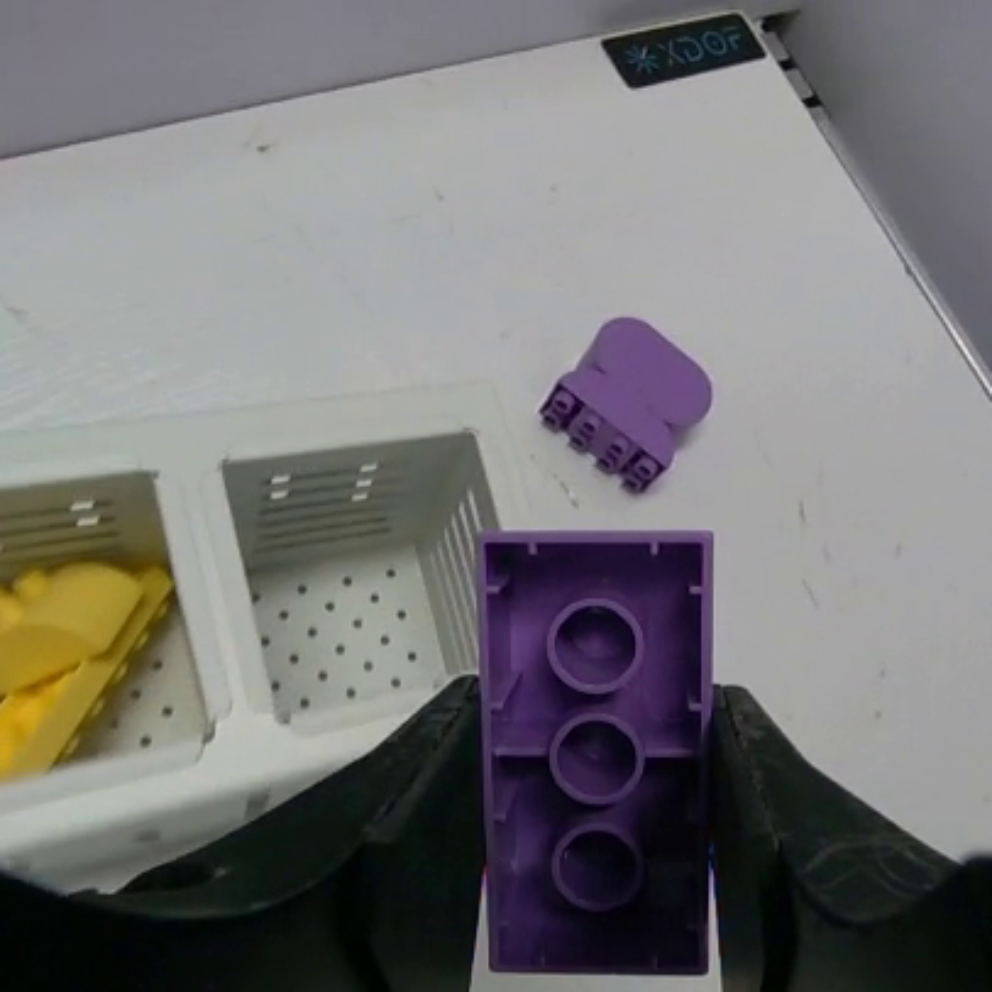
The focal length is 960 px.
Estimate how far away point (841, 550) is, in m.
0.502
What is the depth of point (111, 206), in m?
0.405
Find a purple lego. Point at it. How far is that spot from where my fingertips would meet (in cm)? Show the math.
Where the fingertips would meet: at (601, 704), depth: about 14.9 cm
Purple lego: at (597, 695), depth: about 13.7 cm
Ahead = object depth - fingertip depth = 13.7 - 14.9 = -1.2 cm
Right of the fingertips: about 0.0 cm
Down from the fingertips: about -0.3 cm
Straight-line distance = sqrt(ahead^2 + right^2 + down^2) = sqrt((-1.2)^2 + 0.0^2 + (-0.3)^2) = 1.2 cm
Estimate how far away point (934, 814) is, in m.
0.478
